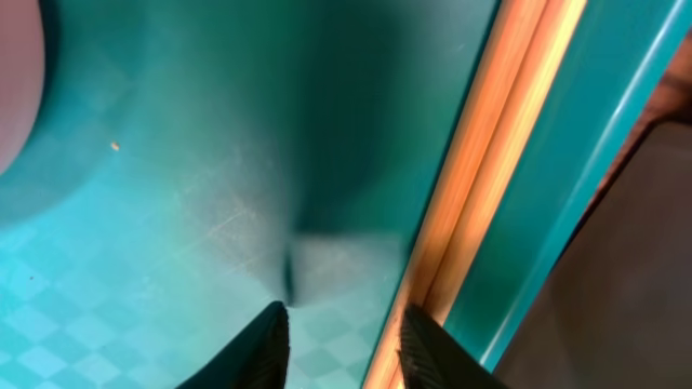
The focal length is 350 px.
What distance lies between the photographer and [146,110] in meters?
0.079

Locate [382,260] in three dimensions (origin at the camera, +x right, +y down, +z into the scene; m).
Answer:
(0.011, 0.018, 0.094)

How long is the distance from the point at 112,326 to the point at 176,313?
2.2 cm

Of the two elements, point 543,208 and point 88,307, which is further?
point 88,307

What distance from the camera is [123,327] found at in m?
0.108

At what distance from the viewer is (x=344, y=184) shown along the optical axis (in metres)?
0.085

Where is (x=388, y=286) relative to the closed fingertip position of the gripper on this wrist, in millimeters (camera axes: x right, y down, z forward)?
(13, -9, 3)

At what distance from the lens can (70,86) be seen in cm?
7.6

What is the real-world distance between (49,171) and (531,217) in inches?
4.57

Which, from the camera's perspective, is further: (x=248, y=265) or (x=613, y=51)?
(x=248, y=265)

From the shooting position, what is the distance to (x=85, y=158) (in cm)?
8.4

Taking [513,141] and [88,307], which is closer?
[513,141]

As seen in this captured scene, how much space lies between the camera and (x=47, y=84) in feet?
0.249

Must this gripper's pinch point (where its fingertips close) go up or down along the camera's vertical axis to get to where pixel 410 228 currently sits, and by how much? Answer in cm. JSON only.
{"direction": "up", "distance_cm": 2.6}

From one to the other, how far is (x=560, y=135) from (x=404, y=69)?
0.035 metres

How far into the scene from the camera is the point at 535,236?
8.1cm

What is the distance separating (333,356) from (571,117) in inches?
3.66

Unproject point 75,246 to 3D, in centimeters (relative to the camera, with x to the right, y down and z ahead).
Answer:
(-7.3, 1.5, 9.5)

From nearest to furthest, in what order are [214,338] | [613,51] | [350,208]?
[613,51], [350,208], [214,338]

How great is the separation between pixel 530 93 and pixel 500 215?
0.029 meters

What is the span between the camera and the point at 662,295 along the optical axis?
0.234 ft

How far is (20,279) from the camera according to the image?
100 millimetres

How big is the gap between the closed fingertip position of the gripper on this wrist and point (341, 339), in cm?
1.7

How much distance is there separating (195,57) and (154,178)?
32mm

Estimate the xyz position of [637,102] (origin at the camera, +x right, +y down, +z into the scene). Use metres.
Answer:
(0.056, -0.017, 0.066)

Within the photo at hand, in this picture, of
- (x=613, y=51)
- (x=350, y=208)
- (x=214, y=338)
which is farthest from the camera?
(x=214, y=338)

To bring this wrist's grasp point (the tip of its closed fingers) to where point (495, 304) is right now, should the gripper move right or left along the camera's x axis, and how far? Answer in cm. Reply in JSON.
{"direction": "right", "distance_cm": 4.0}
